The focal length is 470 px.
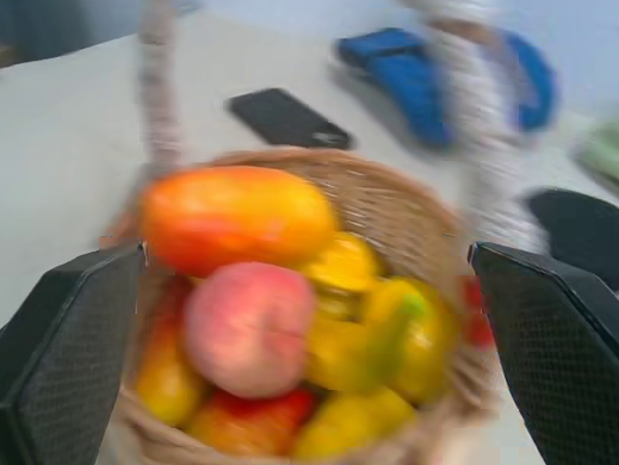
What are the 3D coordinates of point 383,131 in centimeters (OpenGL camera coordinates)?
(8.4, 11.6, -54.2)

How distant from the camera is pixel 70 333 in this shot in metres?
0.064

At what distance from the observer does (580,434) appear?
0.229ft

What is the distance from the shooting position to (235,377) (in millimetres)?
200

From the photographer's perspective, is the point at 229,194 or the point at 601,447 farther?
the point at 229,194

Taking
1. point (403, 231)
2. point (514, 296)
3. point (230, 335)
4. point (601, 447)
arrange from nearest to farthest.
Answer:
point (601, 447) → point (514, 296) → point (230, 335) → point (403, 231)

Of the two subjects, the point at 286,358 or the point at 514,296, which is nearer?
the point at 514,296

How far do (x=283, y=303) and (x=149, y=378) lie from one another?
2.81 inches

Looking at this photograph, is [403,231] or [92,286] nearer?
[92,286]

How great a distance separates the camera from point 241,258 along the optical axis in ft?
0.782

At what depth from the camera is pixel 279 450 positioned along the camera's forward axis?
20.5cm

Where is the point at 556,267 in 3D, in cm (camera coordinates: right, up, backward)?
(4.1, -0.6, -7.9)

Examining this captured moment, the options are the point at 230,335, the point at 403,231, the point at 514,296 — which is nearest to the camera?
the point at 514,296

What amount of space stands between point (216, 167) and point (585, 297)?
0.210 meters

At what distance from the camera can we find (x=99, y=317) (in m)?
0.074

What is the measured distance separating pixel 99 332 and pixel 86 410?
0.012m

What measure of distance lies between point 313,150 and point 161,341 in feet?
0.496

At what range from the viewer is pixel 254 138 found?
0.522 meters

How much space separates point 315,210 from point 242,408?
10.9cm

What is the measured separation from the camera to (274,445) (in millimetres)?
204

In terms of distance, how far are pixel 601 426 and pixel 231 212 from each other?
0.623ft

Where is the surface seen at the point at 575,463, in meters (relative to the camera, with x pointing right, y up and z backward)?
(0.038, -0.033, -0.070)

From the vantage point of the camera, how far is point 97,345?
0.239ft
